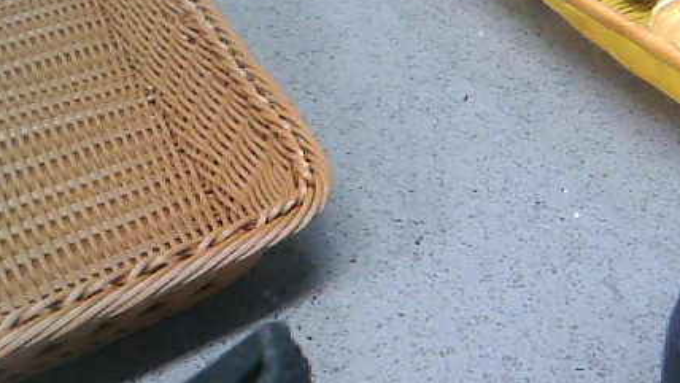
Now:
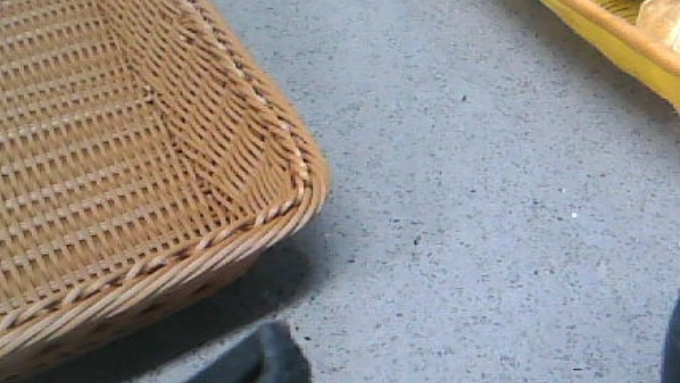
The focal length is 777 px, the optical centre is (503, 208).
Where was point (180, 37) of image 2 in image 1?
[182, 36]
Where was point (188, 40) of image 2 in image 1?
[190, 39]
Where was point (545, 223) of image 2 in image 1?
[547, 223]
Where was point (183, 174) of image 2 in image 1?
[185, 173]
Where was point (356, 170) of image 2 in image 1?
[358, 170]
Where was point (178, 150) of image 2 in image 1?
[180, 149]
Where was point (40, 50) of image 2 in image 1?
[42, 49]
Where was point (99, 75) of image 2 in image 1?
[101, 74]
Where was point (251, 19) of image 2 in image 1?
[253, 19]
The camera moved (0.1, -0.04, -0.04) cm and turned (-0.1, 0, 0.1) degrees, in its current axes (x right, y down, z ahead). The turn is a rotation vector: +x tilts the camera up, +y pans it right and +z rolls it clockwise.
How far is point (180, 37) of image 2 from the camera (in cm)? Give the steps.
Match in image 1: (182, 36)
Lens distortion: small
Without the rotation = (182, 36) rotated by (0.1, 0, -0.1) degrees = (182, 35)
Disparity in x = 182 − 180 = 2 px, too small to triangulate
Estimated depth ≈ 40.3 cm
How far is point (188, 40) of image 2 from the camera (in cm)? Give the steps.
Match in image 1: (190, 39)
Lens distortion: small
Without the rotation = (190, 39) rotated by (0.1, 0, -0.1) degrees = (190, 38)
Disparity in x = 190 − 188 = 2 px, too small to triangulate
Estimated depth ≈ 40.1 cm
